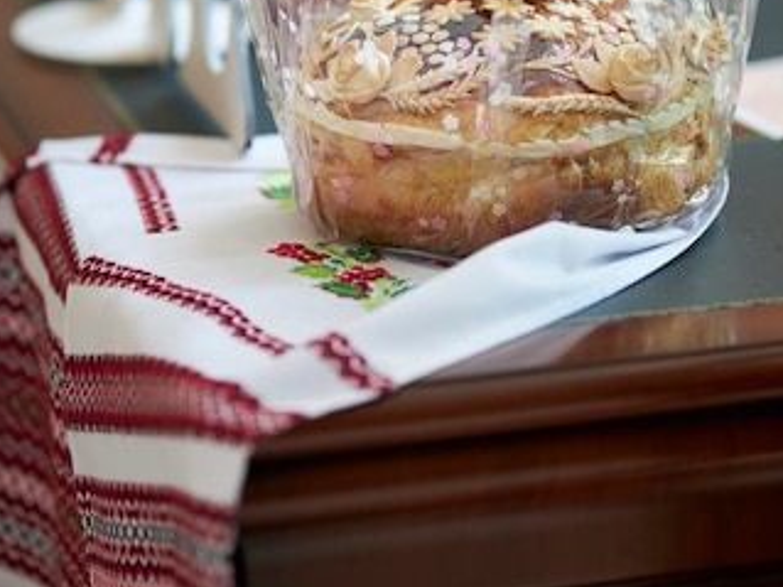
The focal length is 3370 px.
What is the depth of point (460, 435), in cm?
178.7
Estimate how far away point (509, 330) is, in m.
1.83
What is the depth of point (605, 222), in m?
1.94
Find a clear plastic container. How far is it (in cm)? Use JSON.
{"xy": [504, 69], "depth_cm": 192.3}
